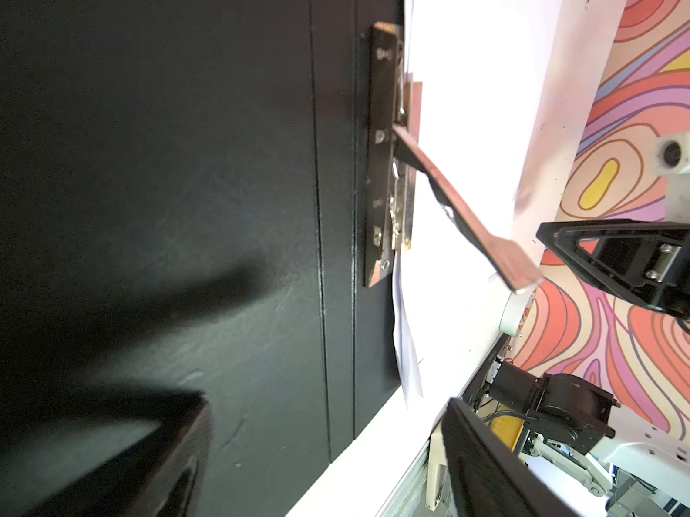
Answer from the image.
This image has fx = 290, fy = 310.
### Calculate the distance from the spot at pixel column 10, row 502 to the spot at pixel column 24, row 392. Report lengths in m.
Somewhere around 0.026 m.

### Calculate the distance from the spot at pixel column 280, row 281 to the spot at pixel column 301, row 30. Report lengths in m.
Somewhere around 0.071 m.

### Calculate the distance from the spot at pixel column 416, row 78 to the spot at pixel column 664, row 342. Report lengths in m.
Somewhere around 0.785 m.

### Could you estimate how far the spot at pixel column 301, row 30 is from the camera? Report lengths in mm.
The spot at pixel column 301, row 30 sits about 79 mm away.

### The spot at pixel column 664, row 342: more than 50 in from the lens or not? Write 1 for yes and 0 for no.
0

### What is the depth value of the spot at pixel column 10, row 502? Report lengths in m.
Roughly 0.059 m from the viewpoint.

